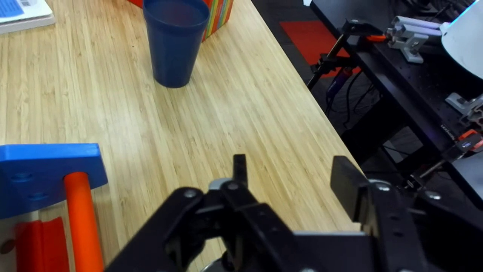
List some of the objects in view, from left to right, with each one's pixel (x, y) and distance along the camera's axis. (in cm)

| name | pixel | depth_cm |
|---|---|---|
| blue and orange toy | [33, 177] | 23.4 |
| dark blue plastic cup | [175, 28] | 33.5 |
| metal clamp | [327, 62] | 60.3 |
| black table | [414, 95] | 50.4 |

